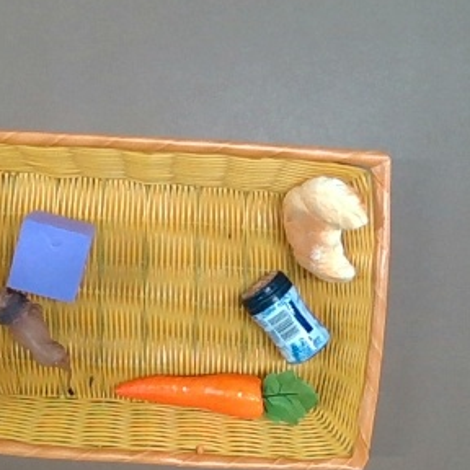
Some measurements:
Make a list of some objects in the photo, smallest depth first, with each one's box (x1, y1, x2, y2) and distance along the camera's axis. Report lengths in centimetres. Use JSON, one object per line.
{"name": "croissant", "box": [282, 176, 369, 282], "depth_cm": 51.9}
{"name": "blue box", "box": [8, 211, 96, 302], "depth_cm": 53.6}
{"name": "blue jar", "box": [242, 271, 331, 364], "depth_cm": 56.0}
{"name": "orange carrot", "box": [114, 374, 264, 419], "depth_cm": 59.2}

